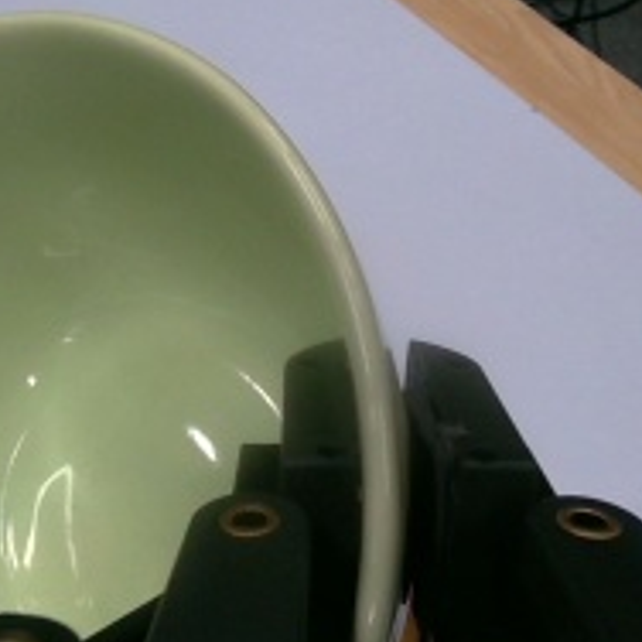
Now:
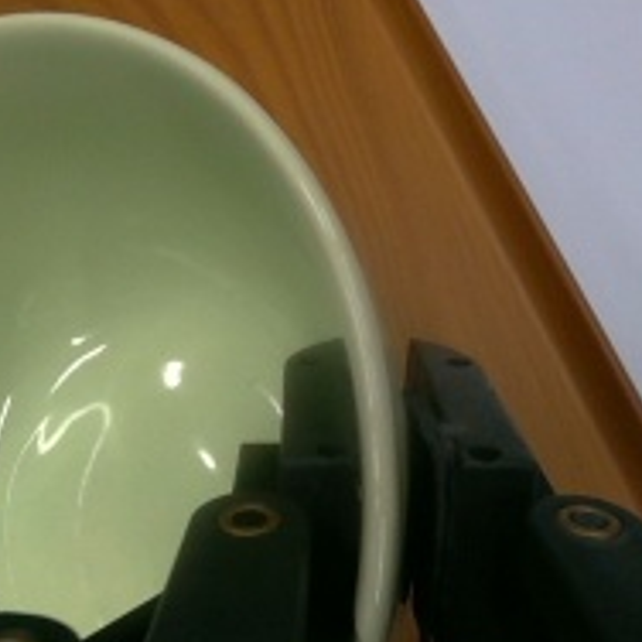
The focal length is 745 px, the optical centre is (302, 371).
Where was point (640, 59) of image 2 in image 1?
hidden
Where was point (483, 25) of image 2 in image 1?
hidden
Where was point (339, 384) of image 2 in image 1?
on the gripper
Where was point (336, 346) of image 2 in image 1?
on the gripper
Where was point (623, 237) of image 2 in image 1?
hidden
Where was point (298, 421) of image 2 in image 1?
on the gripper
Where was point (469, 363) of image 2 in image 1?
on the gripper
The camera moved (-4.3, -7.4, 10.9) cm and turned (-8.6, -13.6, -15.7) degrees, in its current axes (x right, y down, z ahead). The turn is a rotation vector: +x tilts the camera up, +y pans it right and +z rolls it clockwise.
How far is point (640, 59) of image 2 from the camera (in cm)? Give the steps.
In image 1: hidden, so can't triangulate
Depth ~ 23.3 cm
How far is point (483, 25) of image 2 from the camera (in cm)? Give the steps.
In image 1: hidden, so can't triangulate
Depth ~ 23.7 cm
